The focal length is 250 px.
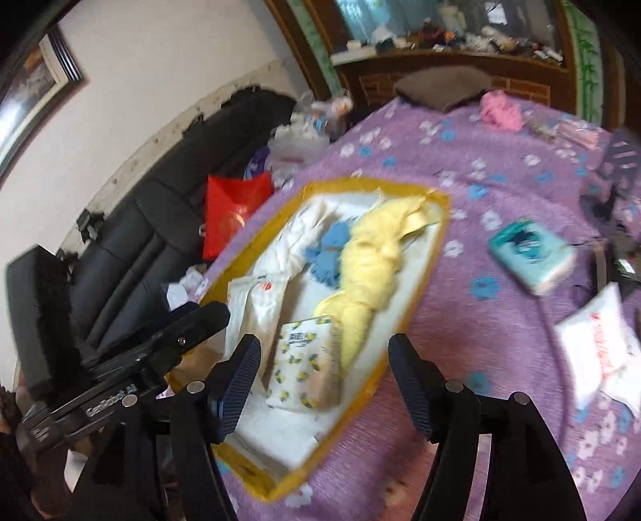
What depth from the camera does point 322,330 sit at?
0.183 meters

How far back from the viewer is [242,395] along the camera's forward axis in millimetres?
86

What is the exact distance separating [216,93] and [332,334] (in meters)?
1.506

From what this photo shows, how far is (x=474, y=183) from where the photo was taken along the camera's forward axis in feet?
0.775

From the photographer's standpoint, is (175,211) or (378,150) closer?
(378,150)

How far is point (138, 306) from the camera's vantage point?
2.836 feet

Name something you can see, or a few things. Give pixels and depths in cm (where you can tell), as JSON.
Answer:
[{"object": "yellow towel", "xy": [369, 265], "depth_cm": 18.9}, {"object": "lemon-print tissue pack", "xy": [306, 368], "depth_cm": 17.0}, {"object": "white red-print pack", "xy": [597, 337]}, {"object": "teal tissue pack", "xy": [530, 250], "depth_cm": 14.9}, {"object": "pink cloth", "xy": [500, 108], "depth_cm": 29.2}]

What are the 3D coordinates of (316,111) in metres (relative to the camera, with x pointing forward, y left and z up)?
(1.008, 0.038, 0.788)

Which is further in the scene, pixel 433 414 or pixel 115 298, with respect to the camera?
pixel 115 298

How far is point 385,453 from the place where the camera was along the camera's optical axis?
0.137 metres

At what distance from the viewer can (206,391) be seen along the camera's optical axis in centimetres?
7.1

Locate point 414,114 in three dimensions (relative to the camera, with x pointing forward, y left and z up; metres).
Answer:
(0.403, -0.184, 0.326)

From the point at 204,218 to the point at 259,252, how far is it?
88.7 cm

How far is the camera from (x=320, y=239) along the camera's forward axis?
0.797 ft

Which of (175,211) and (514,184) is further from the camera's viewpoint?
(175,211)

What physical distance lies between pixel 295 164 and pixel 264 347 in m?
0.907

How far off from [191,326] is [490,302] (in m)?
0.220

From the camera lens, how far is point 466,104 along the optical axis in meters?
0.369
